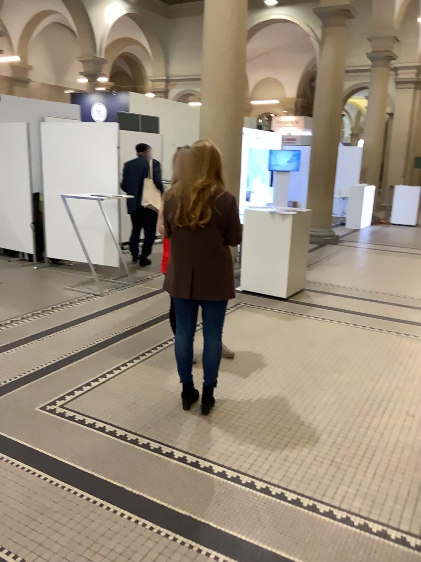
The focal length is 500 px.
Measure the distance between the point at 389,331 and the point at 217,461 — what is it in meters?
2.77

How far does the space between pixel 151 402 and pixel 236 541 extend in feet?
4.19

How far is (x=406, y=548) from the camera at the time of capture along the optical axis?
211cm

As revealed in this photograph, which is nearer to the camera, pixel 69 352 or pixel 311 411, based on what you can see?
pixel 311 411

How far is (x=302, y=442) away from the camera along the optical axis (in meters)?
2.88

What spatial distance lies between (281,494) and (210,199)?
1580mm

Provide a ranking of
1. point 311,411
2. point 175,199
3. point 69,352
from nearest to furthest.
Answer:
point 175,199
point 311,411
point 69,352

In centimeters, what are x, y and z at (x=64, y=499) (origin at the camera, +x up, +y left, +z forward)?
(-101, 68, 234)

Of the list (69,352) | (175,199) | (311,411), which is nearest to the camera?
(175,199)

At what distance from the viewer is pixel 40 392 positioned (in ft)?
11.0

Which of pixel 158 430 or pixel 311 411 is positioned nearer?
pixel 158 430

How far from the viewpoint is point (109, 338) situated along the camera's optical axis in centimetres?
433

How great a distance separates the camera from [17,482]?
8.04 feet

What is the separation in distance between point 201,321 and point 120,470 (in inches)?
37.9

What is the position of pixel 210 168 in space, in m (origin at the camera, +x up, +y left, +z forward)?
(0.64, 0.00, 2.86)

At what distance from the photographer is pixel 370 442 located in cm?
289

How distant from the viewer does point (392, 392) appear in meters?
3.52

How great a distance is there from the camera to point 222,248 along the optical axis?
2915 millimetres

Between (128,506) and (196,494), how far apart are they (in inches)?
12.8

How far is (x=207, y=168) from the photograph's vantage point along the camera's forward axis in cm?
285

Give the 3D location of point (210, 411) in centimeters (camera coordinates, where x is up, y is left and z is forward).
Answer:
(-82, 0, 315)

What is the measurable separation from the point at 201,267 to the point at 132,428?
102 centimetres
